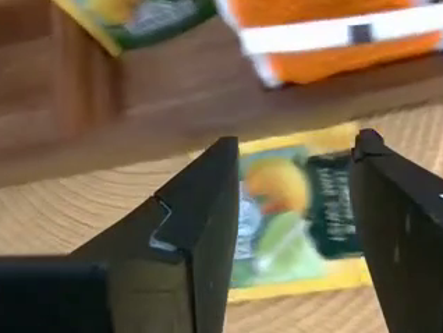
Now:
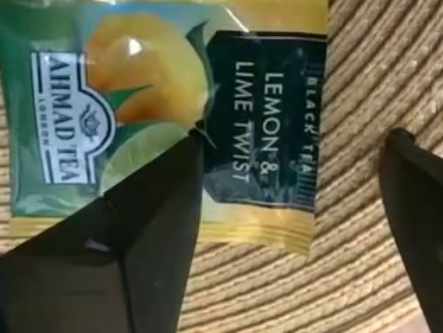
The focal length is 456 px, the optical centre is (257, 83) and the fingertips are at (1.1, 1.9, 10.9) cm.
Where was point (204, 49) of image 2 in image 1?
[303, 167]
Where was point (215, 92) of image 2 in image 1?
[313, 190]
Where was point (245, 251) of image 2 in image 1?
[353, 295]
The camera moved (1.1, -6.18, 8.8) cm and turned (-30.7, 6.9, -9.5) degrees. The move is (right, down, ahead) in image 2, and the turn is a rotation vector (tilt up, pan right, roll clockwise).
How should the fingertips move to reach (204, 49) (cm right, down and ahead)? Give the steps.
In image 1: (303, 167)
Lens distortion: small
Without the rotation = (303, 167) rotated by (30.7, -6.9, 9.5) degrees = (254, -82)
Parallax in y = -82 - 49 = -131 px
Pixels from centre = -82 - 83 = -165 px
Depth = (focal length * move down - pixels from centre * move ahead) / parallax = (456 * (-6.18) - (-165) * 8.8) / (-131) = (-2818.08 - (-1452)) / (-131) = -1366.08 / (-131) = 10.4 cm
Right of the camera = (x - centre x) * depth / focal length = (204 - 257) * 10.4 / 456 = -1.2 cm
Down from the camera = (y - centre y) * depth / focal length = (49 - 83) * 10.4 / 456 = -0.8 cm
From the fingertips = (right, down, depth) - fingertips = (-1.2, -0.8, 10.4) - (1.1, 1.9, 10.9) = (-2.3, -2.7, -0.5) cm
Would the fingertips close on that exact spot? no
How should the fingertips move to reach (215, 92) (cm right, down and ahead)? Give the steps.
In image 1: (313, 190)
Lens distortion: small
Without the rotation = (313, 190) rotated by (30.7, -6.9, 9.5) degrees = (259, -56)
Parallax in y = -56 - 92 = -148 px
Pixels from centre = -56 - 83 = -139 px
Depth = (focal length * move down - pixels from centre * move ahead) / parallax = (456 * (-6.18) - (-139) * 8.8) / (-148) = (-2818.08 - (-1223.2)) / (-148) = -1594.88 / (-148) = 10.8 cm
Right of the camera = (x - centre x) * depth / focal length = (215 - 257) * 10.8 / 456 = -1.0 cm
Down from the camera = (y - centre y) * depth / focal length = (92 - 83) * 10.8 / 456 = 0.2 cm
From the fingertips = (right, down, depth) - fingertips = (-1.0, 0.2, 10.8) - (1.1, 1.9, 10.9) = (-2.1, -1.7, -0.1) cm
Would the fingertips close on that exact spot? maybe
